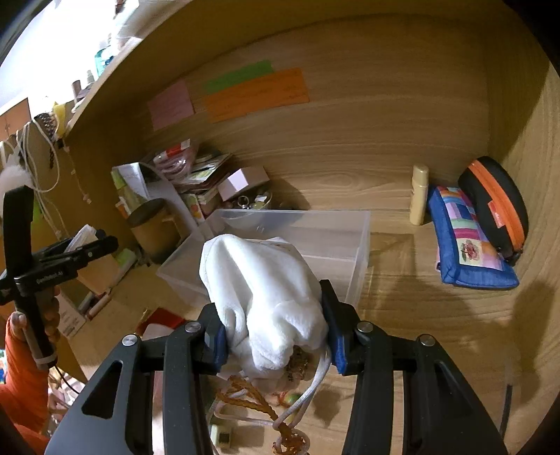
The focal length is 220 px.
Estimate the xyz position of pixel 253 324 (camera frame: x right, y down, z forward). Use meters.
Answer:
(-0.009, 0.036, 0.079)

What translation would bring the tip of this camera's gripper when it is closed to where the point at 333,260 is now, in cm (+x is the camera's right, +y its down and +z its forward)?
(8.1, 0.4, 17.7)

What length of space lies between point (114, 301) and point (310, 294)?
0.46 metres

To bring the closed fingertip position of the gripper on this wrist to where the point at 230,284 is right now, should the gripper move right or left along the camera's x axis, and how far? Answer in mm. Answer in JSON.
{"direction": "left", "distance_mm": 21}

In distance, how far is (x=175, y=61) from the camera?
0.748 ft

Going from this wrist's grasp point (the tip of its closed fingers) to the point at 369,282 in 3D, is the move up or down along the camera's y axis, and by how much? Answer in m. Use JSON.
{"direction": "down", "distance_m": 0.029}

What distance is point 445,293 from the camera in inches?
8.13

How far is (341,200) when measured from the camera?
1.301 ft

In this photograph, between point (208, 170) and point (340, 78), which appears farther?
point (208, 170)

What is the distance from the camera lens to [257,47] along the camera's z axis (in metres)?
0.26

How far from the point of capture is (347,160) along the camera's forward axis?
34.6 cm

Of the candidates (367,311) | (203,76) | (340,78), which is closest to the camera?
(367,311)

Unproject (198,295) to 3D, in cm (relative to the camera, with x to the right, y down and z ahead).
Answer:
(-9.5, 7.7, 24.5)

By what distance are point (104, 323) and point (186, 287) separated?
0.27 meters

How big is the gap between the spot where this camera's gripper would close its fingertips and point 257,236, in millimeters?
249

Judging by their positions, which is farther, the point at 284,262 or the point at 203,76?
the point at 203,76

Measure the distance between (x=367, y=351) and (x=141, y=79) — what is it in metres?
0.43

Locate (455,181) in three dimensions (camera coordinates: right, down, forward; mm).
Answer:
(309, -89, 272)

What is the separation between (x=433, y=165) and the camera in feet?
0.92

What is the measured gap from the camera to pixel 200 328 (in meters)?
0.08

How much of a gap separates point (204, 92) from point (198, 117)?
0.06m

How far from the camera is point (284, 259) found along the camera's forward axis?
10.0 cm

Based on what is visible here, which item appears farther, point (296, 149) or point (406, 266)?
point (296, 149)

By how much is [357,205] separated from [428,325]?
257 millimetres

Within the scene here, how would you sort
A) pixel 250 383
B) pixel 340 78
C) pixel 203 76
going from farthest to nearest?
pixel 203 76
pixel 340 78
pixel 250 383

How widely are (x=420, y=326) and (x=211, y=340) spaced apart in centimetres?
23.2

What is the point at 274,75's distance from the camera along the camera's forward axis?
0.29m
